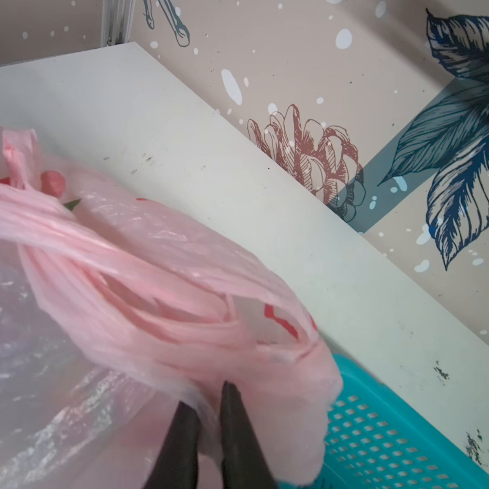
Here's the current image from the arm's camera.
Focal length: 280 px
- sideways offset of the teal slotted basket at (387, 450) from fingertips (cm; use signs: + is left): -16
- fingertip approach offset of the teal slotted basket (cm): 8
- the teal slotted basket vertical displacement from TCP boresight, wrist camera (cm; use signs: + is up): -18
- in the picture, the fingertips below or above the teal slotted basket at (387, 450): above
